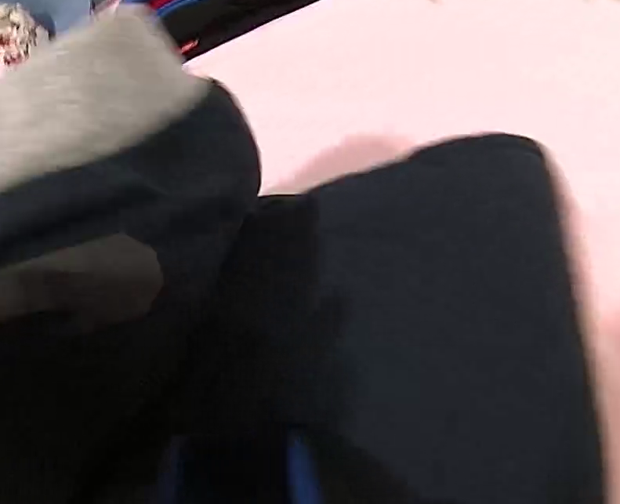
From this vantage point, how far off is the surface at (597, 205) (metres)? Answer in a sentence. The z-distance from the camera to the surface at (597, 205) is 0.151 m.
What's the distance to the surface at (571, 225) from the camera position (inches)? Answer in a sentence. From the viewpoint of this photo, the surface at (571, 225) is 6.0 in away.
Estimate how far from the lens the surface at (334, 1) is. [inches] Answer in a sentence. The depth of the surface at (334, 1) is 13.5 in.
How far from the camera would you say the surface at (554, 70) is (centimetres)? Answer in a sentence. From the lens, the surface at (554, 70) is about 20.2 cm away.
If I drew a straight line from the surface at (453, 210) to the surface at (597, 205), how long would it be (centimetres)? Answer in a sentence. distance from the surface at (453, 210) to the surface at (597, 205) is roughly 6.1 cm
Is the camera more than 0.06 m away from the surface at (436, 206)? Yes.
